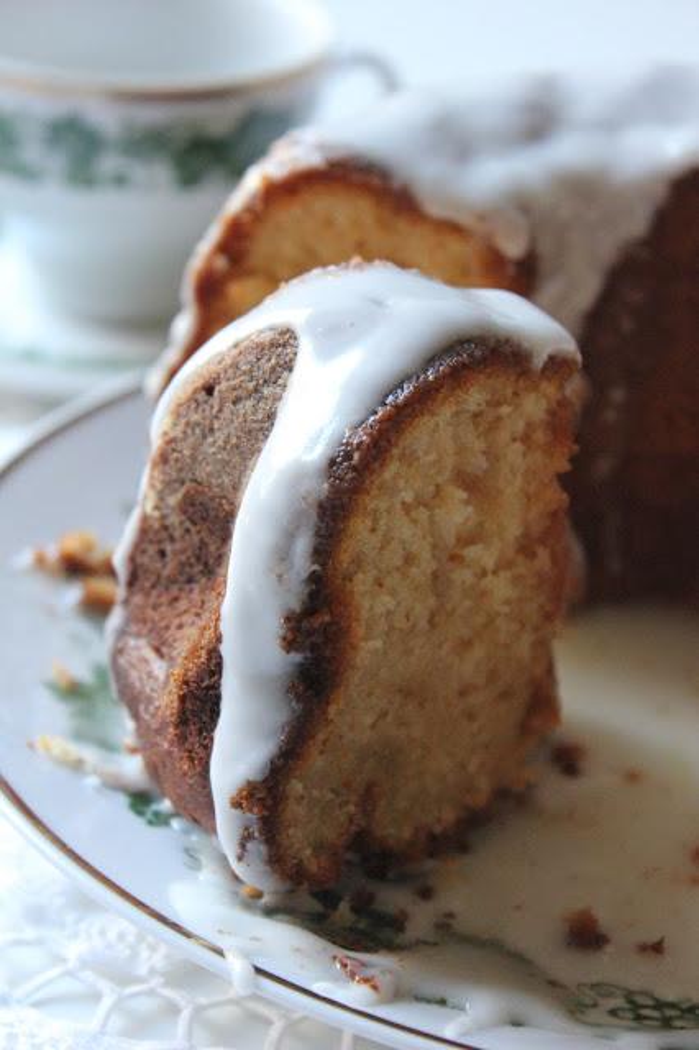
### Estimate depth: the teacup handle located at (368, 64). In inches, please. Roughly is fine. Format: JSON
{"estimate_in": 22}

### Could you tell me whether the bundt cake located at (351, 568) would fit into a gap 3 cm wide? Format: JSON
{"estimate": false}

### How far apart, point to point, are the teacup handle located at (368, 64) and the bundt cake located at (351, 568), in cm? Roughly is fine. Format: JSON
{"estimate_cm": 24}

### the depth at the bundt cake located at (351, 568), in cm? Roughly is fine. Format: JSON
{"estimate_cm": 35}

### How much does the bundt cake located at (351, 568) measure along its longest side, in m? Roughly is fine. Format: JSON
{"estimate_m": 0.09}

